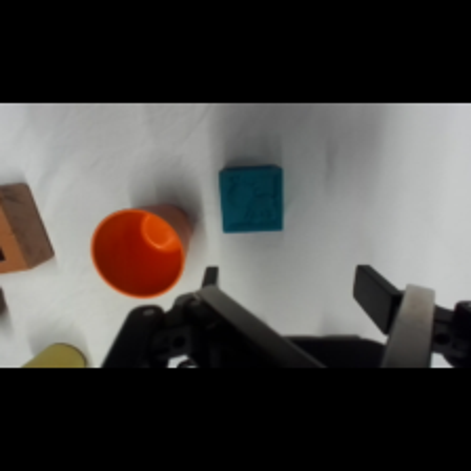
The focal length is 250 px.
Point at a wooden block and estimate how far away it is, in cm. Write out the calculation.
Position in the image: (26, 244)
Edges: (27, 188), (27, 268)
Apparent span = 268 − 188 = 80 px
Physical span ≈ 8.4 cm
Depth = focal length × physical span / apparent span = 250 × 8.4 / 80 = 26.2 cm
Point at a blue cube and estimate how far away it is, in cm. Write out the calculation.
Position in the image: (251, 196)
Edges: (250, 166), (254, 229)
Apparent span = √((254 − 250)² + (229 − 166)²) = 63 px
Physical span ≈ 5.4 cm
Depth = focal length × physical span / apparent span = 250 × 5.4 / 63 = 21.4 cm
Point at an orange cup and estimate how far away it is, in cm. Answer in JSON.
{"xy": [137, 253], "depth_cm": 26.0}
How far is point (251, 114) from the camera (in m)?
0.24
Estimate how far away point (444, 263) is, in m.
0.28
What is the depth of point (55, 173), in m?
0.27
